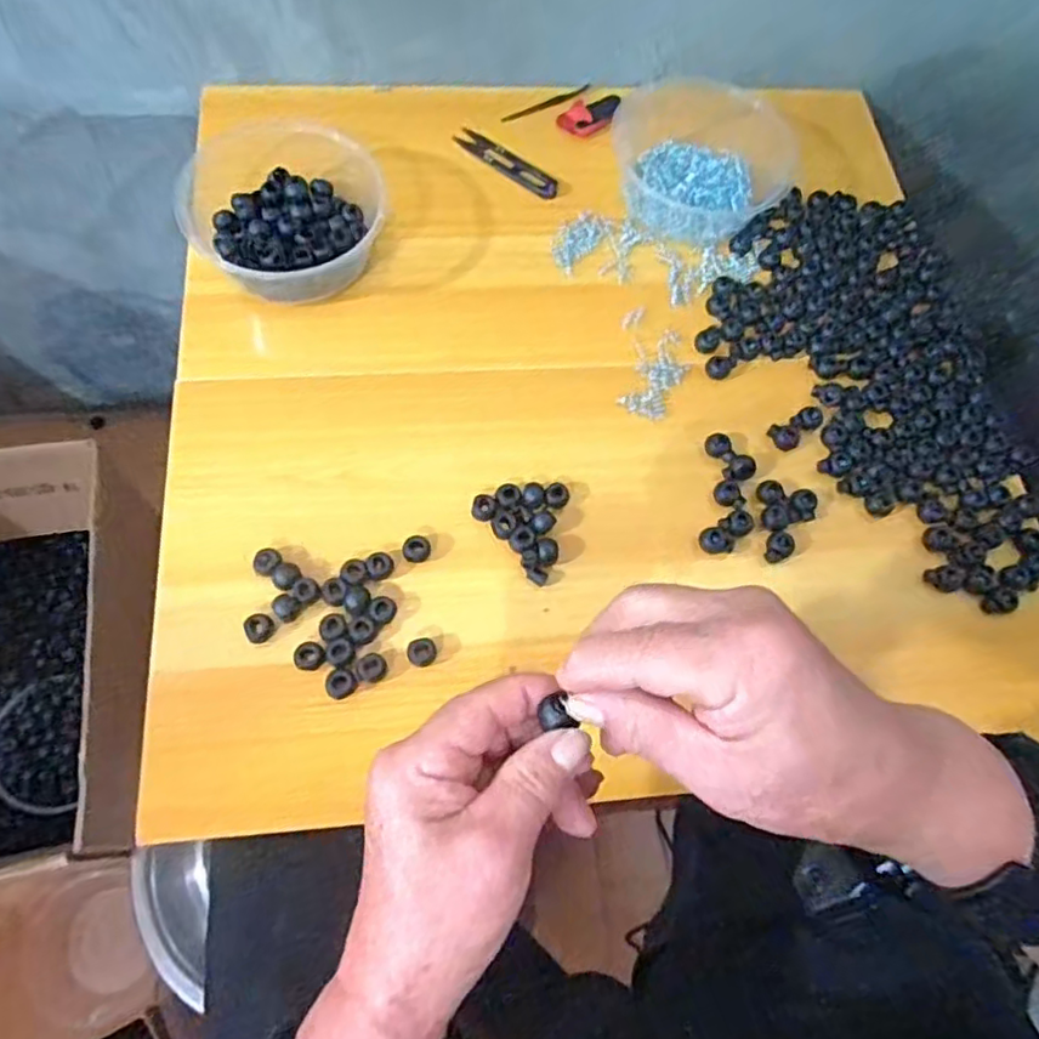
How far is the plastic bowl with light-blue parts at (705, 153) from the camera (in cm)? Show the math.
Edge pixels: (617, 163), (798, 163)
Actual span: about 14.2 cm
Span in pixels = 798 - 617 = 181 px
Focal length: about 720 px
Distance from the camera = focal length * actual span / span in pixels = 720 * 14.2 / 181 = 56.5 cm
